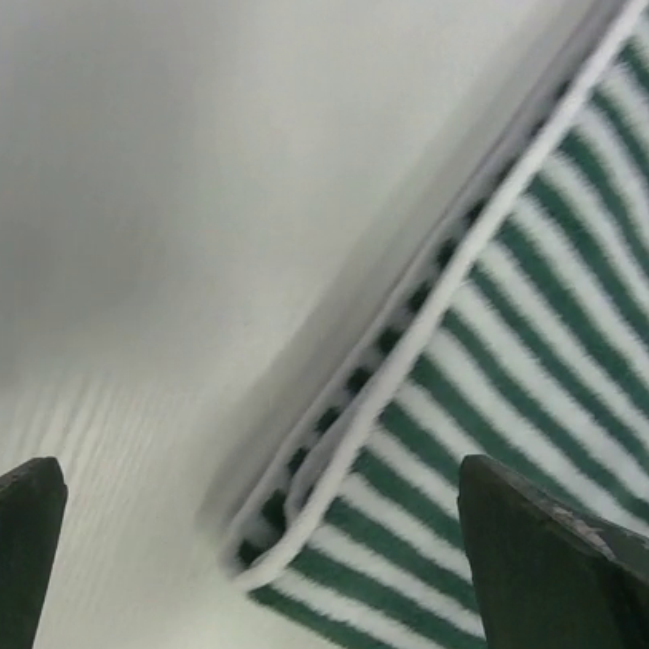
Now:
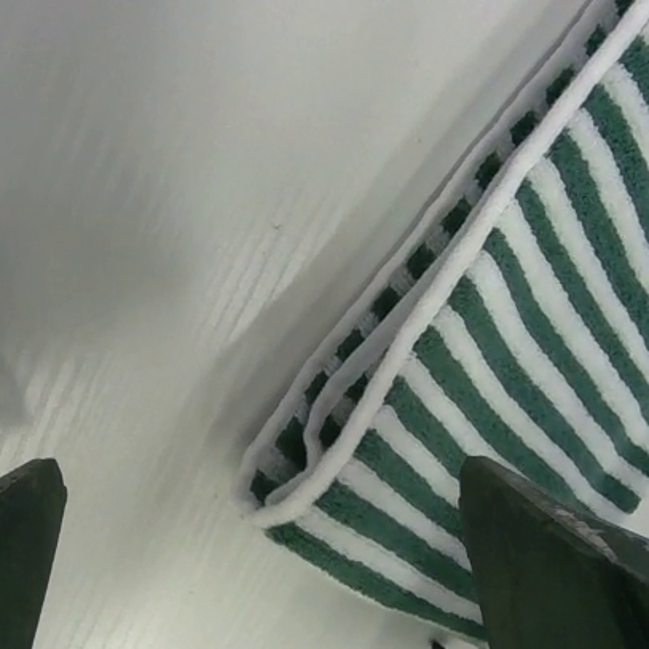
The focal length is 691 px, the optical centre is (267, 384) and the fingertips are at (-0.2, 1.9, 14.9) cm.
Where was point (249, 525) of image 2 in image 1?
[232, 590]
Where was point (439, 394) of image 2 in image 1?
[413, 460]
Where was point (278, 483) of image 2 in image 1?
[264, 549]
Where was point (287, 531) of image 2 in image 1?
[267, 593]
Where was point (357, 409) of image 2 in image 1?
[325, 477]
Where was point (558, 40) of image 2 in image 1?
[504, 133]
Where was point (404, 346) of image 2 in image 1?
[368, 417]
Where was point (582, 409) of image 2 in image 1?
[571, 467]
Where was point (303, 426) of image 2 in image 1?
[285, 496]
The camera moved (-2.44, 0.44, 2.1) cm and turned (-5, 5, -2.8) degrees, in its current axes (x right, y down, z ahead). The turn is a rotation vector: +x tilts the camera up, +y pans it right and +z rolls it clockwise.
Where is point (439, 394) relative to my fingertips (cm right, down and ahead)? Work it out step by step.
Same point in image 1: (413, 460)
Lens distortion: small
Corrected for the turn = (413, 460) rotated by (5, -5, 2.8) degrees = (348, 404)
Disparity in x = 348 - 439 = -91 px
Pixels from centre = 348 - 267 = 81 px
Depth = (focal length × move right - pixels from centre × move ahead) / disparity = (691 × (-2.44) - 81 × 2.1) / (-91) = (-1686.04 - 170.1) / (-91) = -1856.14 / (-91) = 20.4 cm
Right of the camera = (x - centre x) × depth / focal length = (439 - 267) × 20.4 / 691 = 5.1 cm
Down from the camera = (y - centre y) × depth / focal length = (394 - 384) × 20.4 / 691 = 0.3 cm
Offset = (right, down, depth) - fingertips = (5.1, 0.3, 20.4) - (-0.2, 1.9, 14.9) = (5.3, -1.6, 5.5) cm
Between the fingers? no
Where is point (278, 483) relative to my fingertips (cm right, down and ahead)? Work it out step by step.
Same point in image 1: (264, 549)
Lens distortion: small
Corrected for the turn = (264, 549) rotated by (5, -5, 2.8) degrees = (198, 485)
Disparity in x = 198 - 278 = -80 px
Pixels from centre = 198 - 267 = -69 px
Depth = (focal length × move right - pixels from centre × move ahead) / disparity = (691 × (-2.44) - (-69) × 2.1) / (-80) = (-1686.04 - (-144.9)) / (-80) = -1541.14 / (-80) = 19.3 cm
Right of the camera = (x - centre x) × depth / focal length = (278 - 267) × 19.3 / 691 = 0.3 cm
Down from the camera = (y - centre y) × depth / focal length = (483 - 384) × 19.3 / 691 = 2.8 cm
Offset = (right, down, depth) - fingertips = (0.3, 2.8, 19.3) - (-0.2, 1.9, 14.9) = (0.5, 0.9, 4.4) cm
Between the fingers? no
